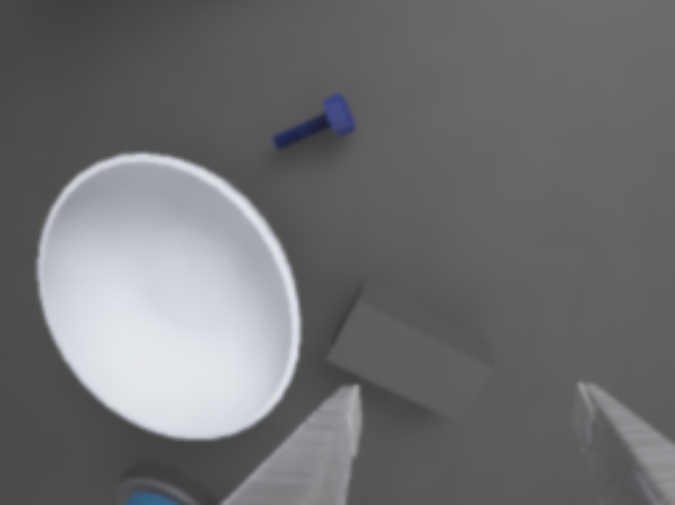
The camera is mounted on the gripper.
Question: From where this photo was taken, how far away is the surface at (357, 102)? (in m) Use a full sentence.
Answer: Looking through the camera, the surface at (357, 102) is about 0.236 m away.

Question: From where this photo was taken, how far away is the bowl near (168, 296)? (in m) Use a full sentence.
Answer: Looking through the camera, the bowl near (168, 296) is about 0.281 m away.

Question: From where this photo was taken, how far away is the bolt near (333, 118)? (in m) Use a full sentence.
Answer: Looking through the camera, the bolt near (333, 118) is about 0.222 m away.

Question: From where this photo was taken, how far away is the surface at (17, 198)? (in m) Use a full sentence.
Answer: Looking through the camera, the surface at (17, 198) is about 0.286 m away.

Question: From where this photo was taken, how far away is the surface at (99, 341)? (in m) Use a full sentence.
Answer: Looking through the camera, the surface at (99, 341) is about 0.275 m away.

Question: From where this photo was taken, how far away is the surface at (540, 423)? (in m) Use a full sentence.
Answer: Looking through the camera, the surface at (540, 423) is about 0.272 m away.

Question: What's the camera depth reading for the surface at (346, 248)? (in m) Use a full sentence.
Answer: From the look of it, the surface at (346, 248) is 0.259 m from the camera.

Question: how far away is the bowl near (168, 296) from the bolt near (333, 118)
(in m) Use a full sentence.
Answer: The vector from the bolt near (333, 118) to the bowl near (168, 296) has a length of 0.139 m.

